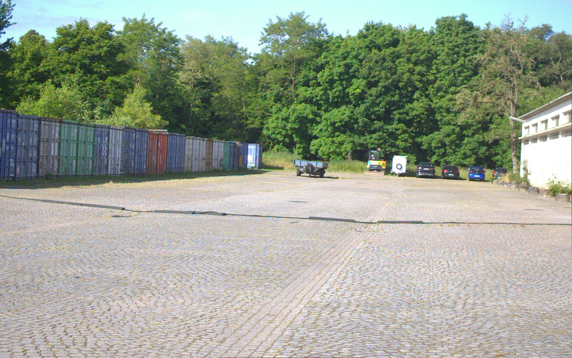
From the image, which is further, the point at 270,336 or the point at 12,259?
the point at 12,259

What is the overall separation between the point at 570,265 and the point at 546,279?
2314 millimetres

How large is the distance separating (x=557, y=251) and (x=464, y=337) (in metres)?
10.3

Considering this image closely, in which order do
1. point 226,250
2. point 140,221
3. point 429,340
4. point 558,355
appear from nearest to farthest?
point 558,355 → point 429,340 → point 226,250 → point 140,221

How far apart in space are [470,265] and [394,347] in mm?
7571

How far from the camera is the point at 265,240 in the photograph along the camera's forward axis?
18713mm

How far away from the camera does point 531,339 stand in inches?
355

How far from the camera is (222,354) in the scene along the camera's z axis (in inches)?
311

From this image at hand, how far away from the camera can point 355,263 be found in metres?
15.6

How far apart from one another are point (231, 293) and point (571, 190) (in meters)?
41.3

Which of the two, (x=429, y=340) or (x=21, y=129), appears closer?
(x=429, y=340)

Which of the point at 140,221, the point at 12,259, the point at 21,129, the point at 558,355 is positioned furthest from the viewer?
the point at 21,129

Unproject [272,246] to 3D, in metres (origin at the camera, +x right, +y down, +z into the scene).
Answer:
(-0.20, 1.21, 17.48)

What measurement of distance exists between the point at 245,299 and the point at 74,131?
34487 mm

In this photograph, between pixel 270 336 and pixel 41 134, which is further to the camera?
pixel 41 134

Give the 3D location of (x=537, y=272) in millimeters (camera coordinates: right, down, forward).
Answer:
(3666, 1398, 14759)

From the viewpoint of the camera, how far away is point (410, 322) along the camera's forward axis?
987cm

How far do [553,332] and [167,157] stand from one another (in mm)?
52547

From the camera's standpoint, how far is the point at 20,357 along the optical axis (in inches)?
283

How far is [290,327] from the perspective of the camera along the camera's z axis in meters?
9.44

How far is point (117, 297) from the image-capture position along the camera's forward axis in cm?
1036

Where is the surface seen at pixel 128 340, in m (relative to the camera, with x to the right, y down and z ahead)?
(-1.24, 1.31, 8.16)

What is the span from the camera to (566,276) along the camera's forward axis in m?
14.3
